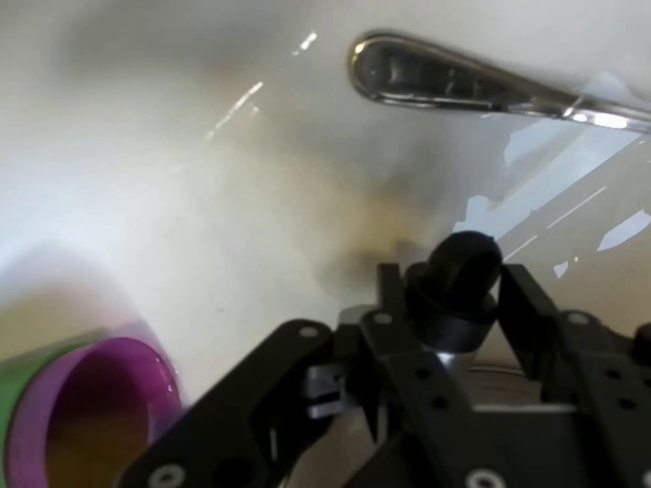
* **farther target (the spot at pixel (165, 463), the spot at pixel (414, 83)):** The spot at pixel (414, 83).
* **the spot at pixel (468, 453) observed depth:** 7.3 centimetres.
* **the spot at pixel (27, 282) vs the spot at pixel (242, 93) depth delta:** 3.9 centimetres.
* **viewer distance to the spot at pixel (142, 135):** 19.6 centimetres.
